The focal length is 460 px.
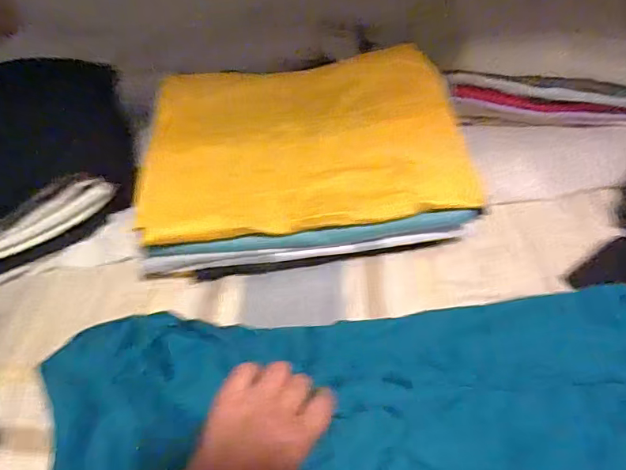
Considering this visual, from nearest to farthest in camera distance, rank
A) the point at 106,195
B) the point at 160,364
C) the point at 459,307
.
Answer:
the point at 160,364, the point at 459,307, the point at 106,195

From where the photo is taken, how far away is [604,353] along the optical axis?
0.406 metres

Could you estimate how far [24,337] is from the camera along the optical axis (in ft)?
1.528

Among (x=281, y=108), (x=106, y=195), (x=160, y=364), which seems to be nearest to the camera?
(x=160, y=364)

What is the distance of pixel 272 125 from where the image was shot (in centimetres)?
55.5

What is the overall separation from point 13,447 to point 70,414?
0.051 m

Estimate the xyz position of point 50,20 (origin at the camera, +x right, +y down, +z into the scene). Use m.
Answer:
(-0.435, -0.354, 0.758)

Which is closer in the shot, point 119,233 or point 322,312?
point 322,312

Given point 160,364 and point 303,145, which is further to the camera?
point 303,145

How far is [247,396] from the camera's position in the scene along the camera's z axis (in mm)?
344

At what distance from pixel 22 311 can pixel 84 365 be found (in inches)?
5.17

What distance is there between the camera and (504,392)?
0.395 metres

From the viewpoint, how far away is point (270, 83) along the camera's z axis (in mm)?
591

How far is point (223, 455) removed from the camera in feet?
1.070

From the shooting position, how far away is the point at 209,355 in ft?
1.363

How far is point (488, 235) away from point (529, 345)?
0.533 ft

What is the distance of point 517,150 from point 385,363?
347 millimetres

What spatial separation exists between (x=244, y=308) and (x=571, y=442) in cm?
30.7

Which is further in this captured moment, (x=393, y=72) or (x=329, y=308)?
(x=393, y=72)

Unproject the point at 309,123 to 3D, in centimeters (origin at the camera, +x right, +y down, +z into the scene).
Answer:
(-0.4, -13.4, 55.0)

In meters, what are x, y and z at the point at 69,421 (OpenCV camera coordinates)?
(-0.205, 0.157, 0.386)

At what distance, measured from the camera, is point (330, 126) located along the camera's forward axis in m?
0.542

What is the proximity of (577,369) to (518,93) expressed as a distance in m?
0.359
